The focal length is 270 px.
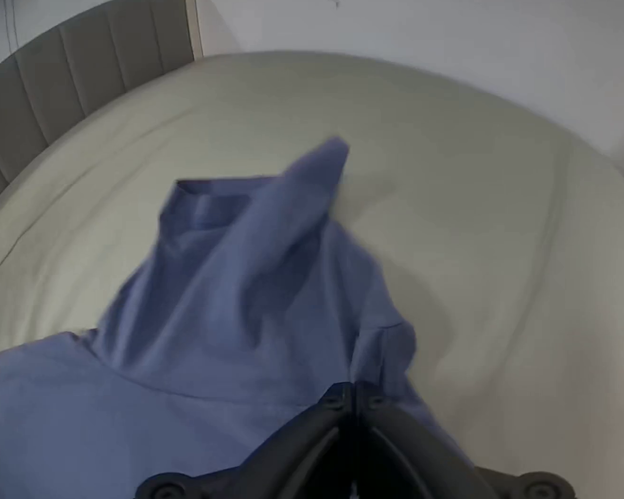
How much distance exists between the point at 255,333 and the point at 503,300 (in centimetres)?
15.8

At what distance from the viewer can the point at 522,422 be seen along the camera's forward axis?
0.09m

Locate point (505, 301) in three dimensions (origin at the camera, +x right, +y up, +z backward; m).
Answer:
(0.125, -0.032, -0.141)

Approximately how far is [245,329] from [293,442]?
91 mm

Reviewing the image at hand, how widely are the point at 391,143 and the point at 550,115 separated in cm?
54.6

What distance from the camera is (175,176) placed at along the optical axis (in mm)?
240

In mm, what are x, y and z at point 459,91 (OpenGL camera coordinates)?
(283, 334, -433)

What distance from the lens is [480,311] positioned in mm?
139

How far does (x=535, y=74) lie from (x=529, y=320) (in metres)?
0.64

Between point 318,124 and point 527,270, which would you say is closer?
point 527,270

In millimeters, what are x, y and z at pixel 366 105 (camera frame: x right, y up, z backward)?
(68, 198, -331)

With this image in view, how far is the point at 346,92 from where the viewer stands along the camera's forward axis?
370 millimetres

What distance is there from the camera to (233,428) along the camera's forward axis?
12.0 cm

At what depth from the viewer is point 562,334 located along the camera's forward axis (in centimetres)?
12.1

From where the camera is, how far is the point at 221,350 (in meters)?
0.15

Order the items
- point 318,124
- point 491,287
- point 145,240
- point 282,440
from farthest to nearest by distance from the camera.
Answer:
point 318,124 → point 145,240 → point 491,287 → point 282,440

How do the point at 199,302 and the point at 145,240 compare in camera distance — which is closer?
the point at 199,302

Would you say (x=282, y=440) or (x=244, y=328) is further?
(x=244, y=328)

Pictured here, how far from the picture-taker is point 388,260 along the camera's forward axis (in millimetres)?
165

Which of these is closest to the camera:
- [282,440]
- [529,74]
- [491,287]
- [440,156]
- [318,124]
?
[282,440]

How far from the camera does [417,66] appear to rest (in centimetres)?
55.3

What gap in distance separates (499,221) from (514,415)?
15.5cm

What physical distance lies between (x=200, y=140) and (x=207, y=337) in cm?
23.3
